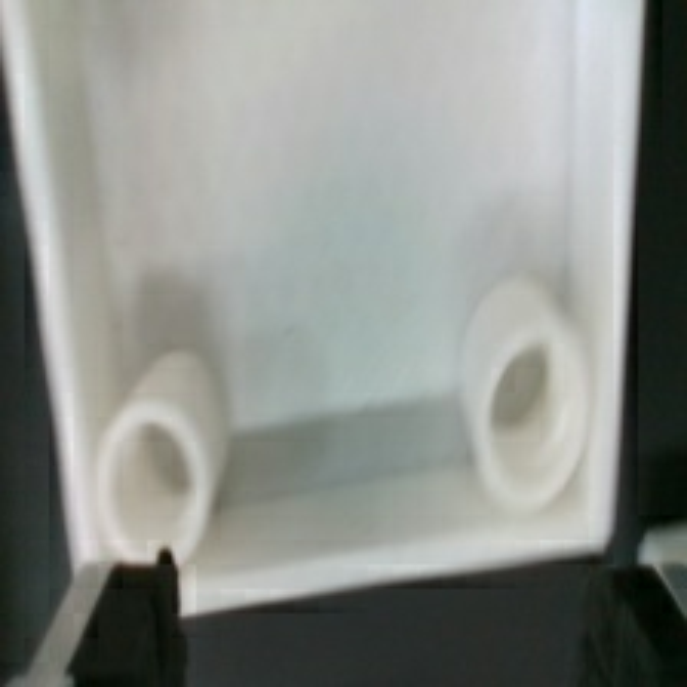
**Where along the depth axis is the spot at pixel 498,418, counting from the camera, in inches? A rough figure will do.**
7

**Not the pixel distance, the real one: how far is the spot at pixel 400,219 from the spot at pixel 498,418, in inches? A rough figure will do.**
2

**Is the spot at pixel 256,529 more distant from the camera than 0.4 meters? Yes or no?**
No.

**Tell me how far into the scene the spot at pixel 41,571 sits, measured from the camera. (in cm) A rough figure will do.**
18

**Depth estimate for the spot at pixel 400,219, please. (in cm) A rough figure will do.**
16

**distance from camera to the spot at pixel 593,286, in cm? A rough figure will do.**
16

